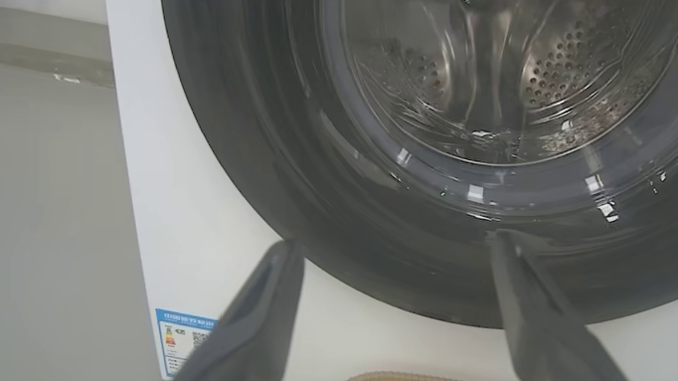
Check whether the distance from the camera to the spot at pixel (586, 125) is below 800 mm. Yes
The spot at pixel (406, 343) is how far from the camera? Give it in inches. I'd estimate 19 in.
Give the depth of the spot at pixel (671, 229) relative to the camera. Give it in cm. Around 33 cm.
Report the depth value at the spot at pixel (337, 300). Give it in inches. About 18 in from the camera.
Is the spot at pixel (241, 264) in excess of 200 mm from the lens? Yes
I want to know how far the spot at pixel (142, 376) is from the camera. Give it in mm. Close to 593 mm.
